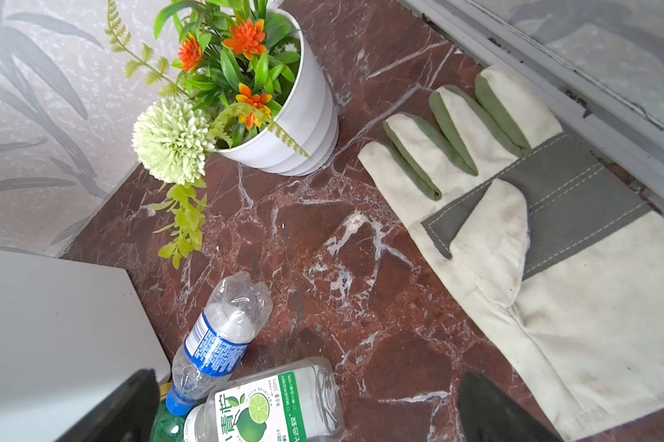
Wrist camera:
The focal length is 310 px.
To line up with the gripper, the work glove must be moved to the left in this image.
Moving the work glove over to the white flower pot at (x=307, y=119) requires a horizontal shift in the frame to the left.
